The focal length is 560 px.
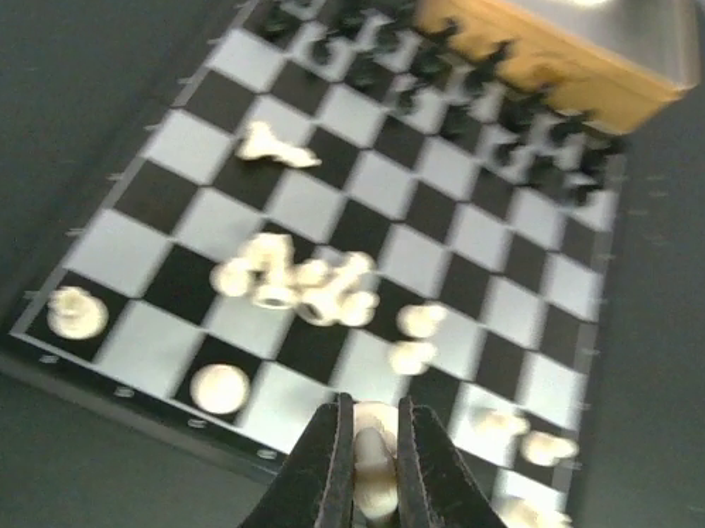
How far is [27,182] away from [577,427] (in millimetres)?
296

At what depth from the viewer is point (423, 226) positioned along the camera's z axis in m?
0.30

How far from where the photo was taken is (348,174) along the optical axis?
294mm

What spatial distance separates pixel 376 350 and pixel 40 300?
0.15 meters

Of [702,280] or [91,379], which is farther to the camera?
[702,280]

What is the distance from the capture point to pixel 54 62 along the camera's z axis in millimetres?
280

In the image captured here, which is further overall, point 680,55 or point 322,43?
point 680,55

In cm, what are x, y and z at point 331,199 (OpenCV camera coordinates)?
(-1.1, -3.3, 28.6)

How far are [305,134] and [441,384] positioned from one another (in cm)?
14.7

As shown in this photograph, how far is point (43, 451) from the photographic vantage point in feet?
0.74

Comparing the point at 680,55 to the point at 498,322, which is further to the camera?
the point at 680,55

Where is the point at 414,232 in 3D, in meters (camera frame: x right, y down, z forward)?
(0.033, -0.017, 0.295)

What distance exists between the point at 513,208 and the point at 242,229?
0.521ft

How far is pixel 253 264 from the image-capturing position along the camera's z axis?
25.3 centimetres

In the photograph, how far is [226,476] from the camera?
9.59 inches

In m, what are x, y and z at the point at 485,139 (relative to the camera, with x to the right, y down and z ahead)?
(0.081, -0.076, 0.333)

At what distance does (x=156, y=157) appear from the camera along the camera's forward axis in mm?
265

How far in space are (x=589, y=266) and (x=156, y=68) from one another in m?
0.27

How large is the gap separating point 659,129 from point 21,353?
1.444 feet

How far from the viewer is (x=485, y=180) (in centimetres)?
32.3

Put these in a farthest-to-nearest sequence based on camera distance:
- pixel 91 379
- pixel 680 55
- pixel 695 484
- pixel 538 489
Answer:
pixel 680 55 > pixel 695 484 > pixel 538 489 > pixel 91 379

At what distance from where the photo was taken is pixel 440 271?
0.959 feet

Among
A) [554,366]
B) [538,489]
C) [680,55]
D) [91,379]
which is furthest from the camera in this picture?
[680,55]
